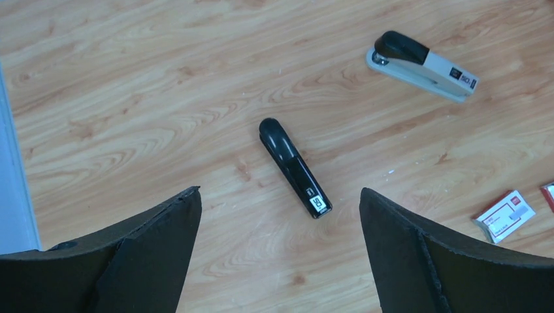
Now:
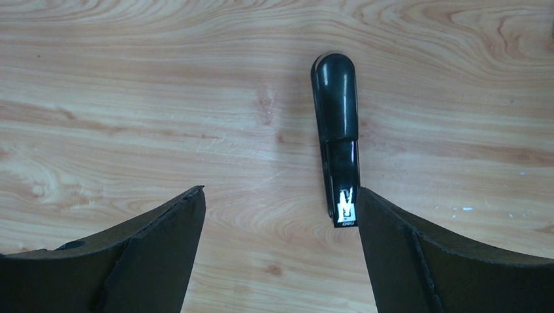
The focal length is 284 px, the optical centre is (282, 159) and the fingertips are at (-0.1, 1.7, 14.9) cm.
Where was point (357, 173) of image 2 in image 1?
[311, 175]
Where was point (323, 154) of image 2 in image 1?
[288, 179]
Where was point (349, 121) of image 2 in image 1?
[291, 148]
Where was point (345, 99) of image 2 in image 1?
[283, 139]
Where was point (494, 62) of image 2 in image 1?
[351, 91]
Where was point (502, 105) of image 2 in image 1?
[370, 108]
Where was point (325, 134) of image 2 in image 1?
[282, 163]
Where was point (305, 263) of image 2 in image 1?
[317, 262]
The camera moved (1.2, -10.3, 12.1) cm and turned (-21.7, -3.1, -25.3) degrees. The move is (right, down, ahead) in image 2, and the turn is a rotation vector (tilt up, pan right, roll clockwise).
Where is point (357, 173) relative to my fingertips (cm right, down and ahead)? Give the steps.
Match in image 1: (311, 175)
Lens distortion: small
Without the rotation = (311, 175) rotated by (21.7, 3.1, 25.3) degrees = (342, 83)
Shift in y = 83 − 173 = -90 px
Pixels from centre = 83 − 159 = -76 px
Depth = (focal length × move down − pixels from centre × move ahead) / shift = (284 × (-10.3) − (-76) × 12.1) / (-90) = (-2925.2 − (-919.6)) / (-90) = -2005.6 / (-90) = 22.3 cm
Right of the camera = (x − centre x) × depth / focal length = (357 − 282) × 22.3 / 284 = 5.9 cm
Down from the camera = (y − centre y) × depth / focal length = (173 − 159) × 22.3 / 284 = 1.1 cm
From the fingertips = (right, down, depth) − fingertips = (5.9, 1.1, 22.3) − (-0.1, 1.7, 14.9) = (6.0, -0.6, 7.4) cm
Between the fingers? no
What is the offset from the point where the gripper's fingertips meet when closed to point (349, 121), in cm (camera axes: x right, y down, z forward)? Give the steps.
Match in image 1: (291, 148)
Lens distortion: small
Without the rotation = (291, 148) rotated by (21.7, 3.1, 25.3) degrees = (337, 46)
Shift in y = 46 − 121 = -75 px
Pixels from centre = 46 − 159 = -113 px
Depth = (focal length × move down − pixels from centre × move ahead) / shift = (284 × (-10.3) − (-113) × 12.1) / (-75) = (-2925.2 − (-1367.3)) / (-75) = -1557.9 / (-75) = 20.8 cm
Right of the camera = (x − centre x) × depth / focal length = (349 − 282) × 20.8 / 284 = 4.9 cm
Down from the camera = (y − centre y) × depth / focal length = (121 − 159) × 20.8 / 284 = -2.8 cm
From the fingertips = (right, down, depth) − fingertips = (4.9, -2.8, 20.8) − (-0.1, 1.7, 14.9) = (5.0, -4.5, 5.9) cm
Between the fingers? no
